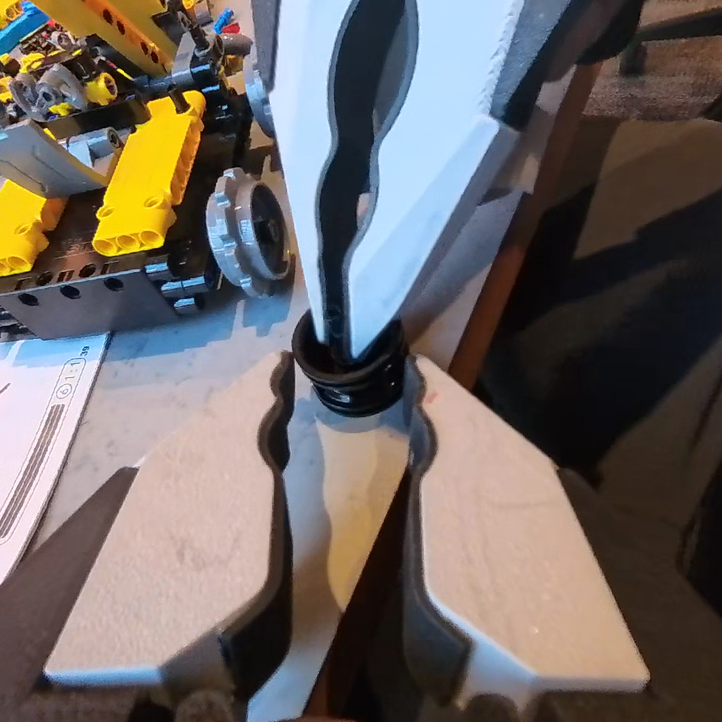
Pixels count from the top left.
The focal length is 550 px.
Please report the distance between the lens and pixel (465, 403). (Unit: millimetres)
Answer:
110 millimetres
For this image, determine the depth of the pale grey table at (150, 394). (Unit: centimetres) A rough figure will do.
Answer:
18 centimetres
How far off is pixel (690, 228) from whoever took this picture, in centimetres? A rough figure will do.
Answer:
27 centimetres
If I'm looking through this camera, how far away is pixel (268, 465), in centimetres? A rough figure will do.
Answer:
9 centimetres
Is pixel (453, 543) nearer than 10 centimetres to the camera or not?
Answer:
Yes
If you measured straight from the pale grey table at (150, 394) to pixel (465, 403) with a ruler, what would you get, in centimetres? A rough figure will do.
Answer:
12 centimetres
